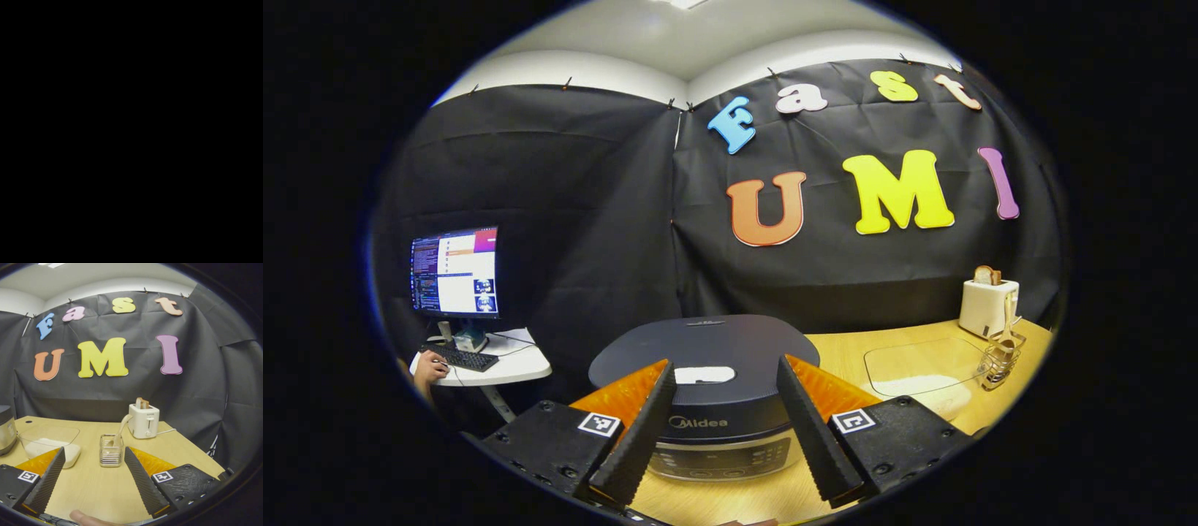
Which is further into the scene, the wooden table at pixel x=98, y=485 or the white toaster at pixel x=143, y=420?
white toaster
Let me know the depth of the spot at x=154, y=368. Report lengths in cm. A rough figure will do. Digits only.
76
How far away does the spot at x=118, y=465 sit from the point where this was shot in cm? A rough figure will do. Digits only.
32
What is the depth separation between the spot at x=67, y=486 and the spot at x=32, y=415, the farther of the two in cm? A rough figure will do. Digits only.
62
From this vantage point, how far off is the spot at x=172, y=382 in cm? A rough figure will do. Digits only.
77
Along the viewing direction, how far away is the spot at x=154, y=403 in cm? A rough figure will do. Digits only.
79
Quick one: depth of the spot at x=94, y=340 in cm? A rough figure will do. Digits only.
80
